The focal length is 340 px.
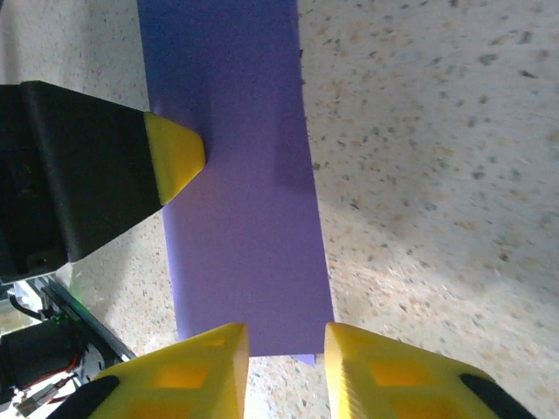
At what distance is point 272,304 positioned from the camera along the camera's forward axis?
6.50 inches

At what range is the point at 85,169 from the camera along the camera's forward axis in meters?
0.114

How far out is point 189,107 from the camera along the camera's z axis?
17.8cm

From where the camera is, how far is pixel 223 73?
165 millimetres

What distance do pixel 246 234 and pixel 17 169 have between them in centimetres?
9.4

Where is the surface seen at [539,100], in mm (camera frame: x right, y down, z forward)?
(73, -32, 96)

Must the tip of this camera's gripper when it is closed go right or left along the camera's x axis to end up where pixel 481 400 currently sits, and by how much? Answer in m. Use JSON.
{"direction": "right", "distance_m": 0.031}

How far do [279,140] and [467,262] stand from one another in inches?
3.51

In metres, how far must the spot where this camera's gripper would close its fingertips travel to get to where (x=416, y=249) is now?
0.062

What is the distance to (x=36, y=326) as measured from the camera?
1.228ft

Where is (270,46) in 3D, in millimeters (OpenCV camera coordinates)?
(-5, -74, 151)

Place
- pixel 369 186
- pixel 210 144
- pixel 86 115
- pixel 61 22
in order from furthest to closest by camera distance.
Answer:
pixel 61 22
pixel 210 144
pixel 369 186
pixel 86 115

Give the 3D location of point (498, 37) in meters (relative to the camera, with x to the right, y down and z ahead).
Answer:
(0.064, -0.052, 0.100)

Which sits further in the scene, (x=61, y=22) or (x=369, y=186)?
(x=61, y=22)

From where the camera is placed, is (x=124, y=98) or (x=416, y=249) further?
(x=124, y=98)

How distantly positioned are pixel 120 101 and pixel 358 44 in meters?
0.198

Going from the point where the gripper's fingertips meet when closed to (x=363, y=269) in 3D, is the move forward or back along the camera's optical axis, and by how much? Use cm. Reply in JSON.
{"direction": "forward", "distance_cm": 4.8}

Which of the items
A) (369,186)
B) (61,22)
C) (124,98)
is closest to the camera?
(369,186)

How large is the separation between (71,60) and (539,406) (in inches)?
15.29

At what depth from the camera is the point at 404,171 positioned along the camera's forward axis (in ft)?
0.406

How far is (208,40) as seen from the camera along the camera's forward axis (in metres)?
0.168

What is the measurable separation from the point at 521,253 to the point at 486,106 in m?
0.047

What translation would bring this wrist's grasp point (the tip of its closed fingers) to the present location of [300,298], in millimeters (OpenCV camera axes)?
(8, 5, 65)

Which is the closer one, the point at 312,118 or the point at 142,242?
the point at 312,118

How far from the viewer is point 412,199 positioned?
0.405 feet

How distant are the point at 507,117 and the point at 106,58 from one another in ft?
0.895

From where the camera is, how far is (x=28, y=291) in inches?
20.27
